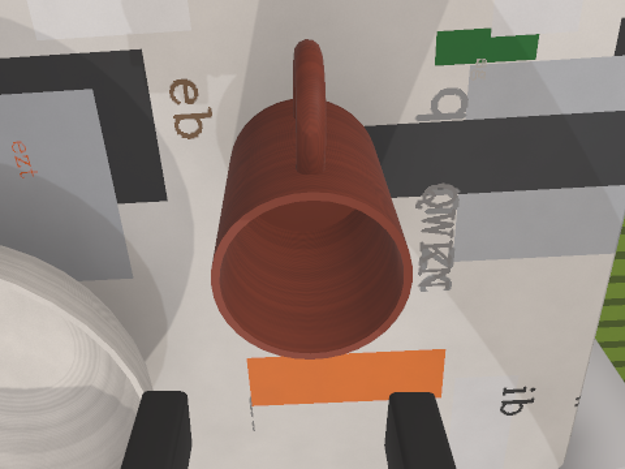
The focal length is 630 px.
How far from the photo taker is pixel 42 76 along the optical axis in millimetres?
271

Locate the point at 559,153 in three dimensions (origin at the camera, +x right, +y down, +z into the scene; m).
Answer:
(0.116, -0.038, 0.302)

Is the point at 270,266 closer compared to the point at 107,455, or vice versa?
the point at 270,266

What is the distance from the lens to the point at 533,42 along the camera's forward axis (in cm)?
27.5

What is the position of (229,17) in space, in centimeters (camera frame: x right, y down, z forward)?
(-3.5, -9.1, 26.3)

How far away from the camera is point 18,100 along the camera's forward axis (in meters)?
0.28

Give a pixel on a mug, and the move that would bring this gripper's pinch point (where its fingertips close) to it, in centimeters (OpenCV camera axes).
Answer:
[309, 249], offset (0.4, -3.8, 14.2)

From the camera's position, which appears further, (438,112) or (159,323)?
(159,323)

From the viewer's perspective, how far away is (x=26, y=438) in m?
0.36

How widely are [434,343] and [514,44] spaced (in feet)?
0.54

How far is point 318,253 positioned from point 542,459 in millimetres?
228

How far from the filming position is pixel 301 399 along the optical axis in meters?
0.38

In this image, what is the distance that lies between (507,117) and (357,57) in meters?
0.07

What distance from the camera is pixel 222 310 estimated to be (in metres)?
0.22

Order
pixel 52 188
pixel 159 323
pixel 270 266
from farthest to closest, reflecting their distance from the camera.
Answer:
pixel 159 323, pixel 52 188, pixel 270 266

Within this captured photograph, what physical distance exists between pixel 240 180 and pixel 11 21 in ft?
0.41

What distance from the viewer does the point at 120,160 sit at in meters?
0.29

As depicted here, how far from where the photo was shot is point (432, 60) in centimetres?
27.7
